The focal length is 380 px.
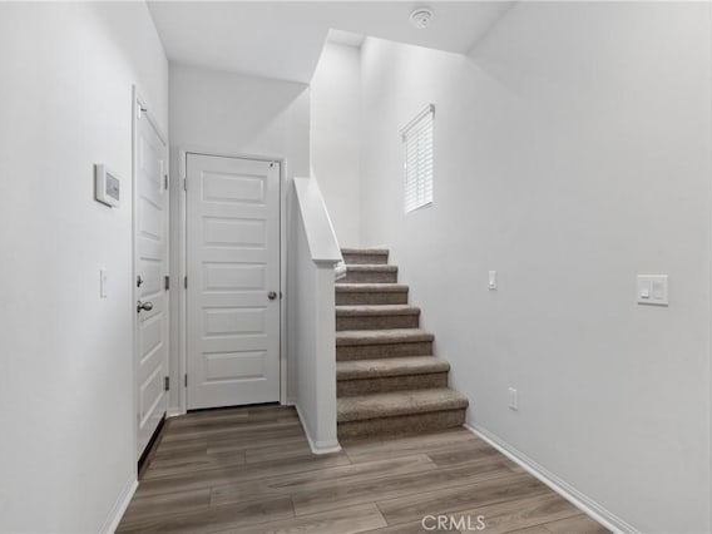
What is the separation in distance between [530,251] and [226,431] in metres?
2.32

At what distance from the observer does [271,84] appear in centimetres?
330

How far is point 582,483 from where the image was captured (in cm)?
182

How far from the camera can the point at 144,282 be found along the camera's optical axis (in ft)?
7.71

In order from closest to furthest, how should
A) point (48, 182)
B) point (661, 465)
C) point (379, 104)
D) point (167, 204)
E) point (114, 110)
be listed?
point (48, 182), point (661, 465), point (114, 110), point (167, 204), point (379, 104)

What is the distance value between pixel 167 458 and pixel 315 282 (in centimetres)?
137

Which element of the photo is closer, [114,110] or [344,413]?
[114,110]

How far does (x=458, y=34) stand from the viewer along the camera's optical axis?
255 centimetres

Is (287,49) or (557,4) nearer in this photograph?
(557,4)

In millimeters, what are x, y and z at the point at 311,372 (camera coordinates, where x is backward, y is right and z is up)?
(-2532, -296, -703)

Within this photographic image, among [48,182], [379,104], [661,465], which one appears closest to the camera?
[48,182]

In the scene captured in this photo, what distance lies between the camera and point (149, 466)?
7.20 feet

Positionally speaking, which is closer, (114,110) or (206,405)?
(114,110)

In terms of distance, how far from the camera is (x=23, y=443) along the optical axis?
1.03 m

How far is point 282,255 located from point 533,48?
2281 millimetres

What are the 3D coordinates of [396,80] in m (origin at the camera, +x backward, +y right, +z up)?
(-4.01, 0.43, 1.96)

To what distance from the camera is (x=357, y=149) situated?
5.05 metres

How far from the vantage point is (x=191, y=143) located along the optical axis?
10.1ft

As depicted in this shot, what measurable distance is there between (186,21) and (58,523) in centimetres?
271

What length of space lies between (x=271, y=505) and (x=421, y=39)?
2.94 meters

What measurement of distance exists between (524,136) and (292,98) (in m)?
2.06

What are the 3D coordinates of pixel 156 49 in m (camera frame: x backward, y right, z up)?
(-2.58, -1.35, 1.47)

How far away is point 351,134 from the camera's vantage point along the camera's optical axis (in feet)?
16.5
